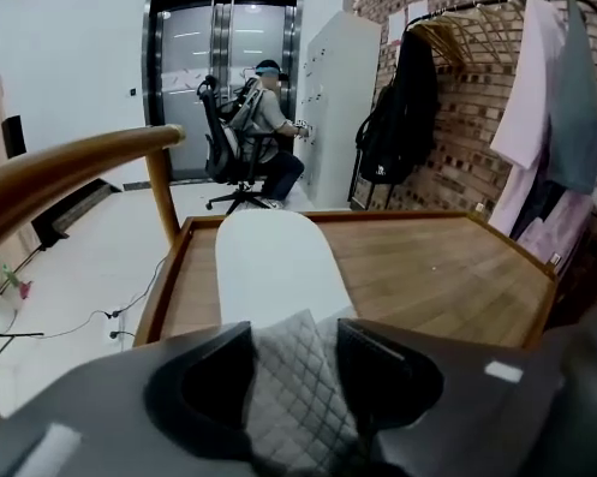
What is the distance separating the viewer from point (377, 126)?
2.890ft

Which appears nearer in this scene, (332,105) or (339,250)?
(339,250)

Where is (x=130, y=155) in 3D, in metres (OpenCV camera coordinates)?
(-0.134, -0.067, 0.106)

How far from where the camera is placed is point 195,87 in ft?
5.73

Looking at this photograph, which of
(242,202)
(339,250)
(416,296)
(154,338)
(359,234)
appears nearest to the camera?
(154,338)

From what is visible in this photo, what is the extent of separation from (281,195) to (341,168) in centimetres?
64.4

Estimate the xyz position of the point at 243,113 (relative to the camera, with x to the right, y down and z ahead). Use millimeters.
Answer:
(-405, -932, 1160)

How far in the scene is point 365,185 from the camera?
1762 mm

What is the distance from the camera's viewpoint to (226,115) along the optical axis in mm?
1228

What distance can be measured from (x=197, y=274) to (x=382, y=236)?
0.27 metres

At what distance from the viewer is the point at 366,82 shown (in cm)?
126.5

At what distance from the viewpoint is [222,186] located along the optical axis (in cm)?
228.4

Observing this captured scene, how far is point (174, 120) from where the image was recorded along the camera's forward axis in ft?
6.26

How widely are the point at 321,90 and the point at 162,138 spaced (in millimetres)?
1891

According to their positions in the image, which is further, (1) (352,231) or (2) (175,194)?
(2) (175,194)

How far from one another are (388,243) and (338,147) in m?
1.58

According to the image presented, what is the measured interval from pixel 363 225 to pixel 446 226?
21.5 cm

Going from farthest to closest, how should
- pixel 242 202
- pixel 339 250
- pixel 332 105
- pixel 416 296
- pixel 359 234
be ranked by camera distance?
1. pixel 242 202
2. pixel 332 105
3. pixel 359 234
4. pixel 339 250
5. pixel 416 296

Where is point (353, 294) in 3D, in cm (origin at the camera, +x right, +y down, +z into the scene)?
(5.9, 6.0, 18.6)

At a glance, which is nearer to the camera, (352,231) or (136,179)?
(352,231)

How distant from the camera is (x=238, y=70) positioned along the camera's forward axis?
1782 mm

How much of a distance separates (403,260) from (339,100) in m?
1.65

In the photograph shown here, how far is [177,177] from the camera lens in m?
2.34
